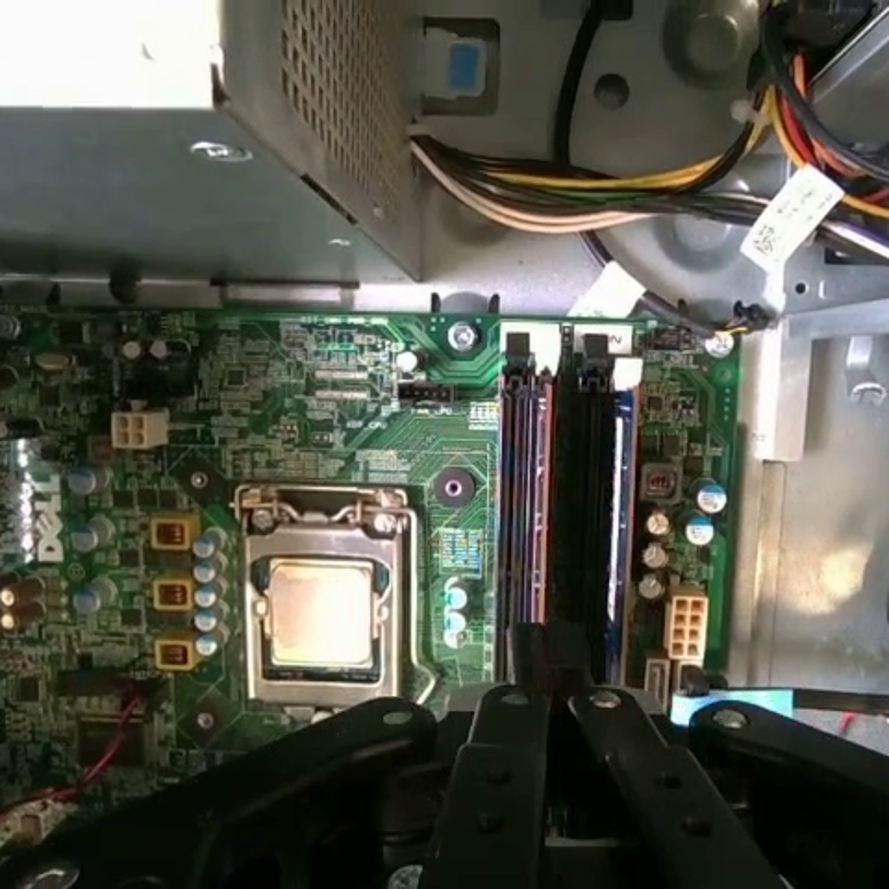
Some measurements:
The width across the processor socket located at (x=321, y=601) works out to three centimetres.
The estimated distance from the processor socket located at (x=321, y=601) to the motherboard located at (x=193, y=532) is four centimetres.
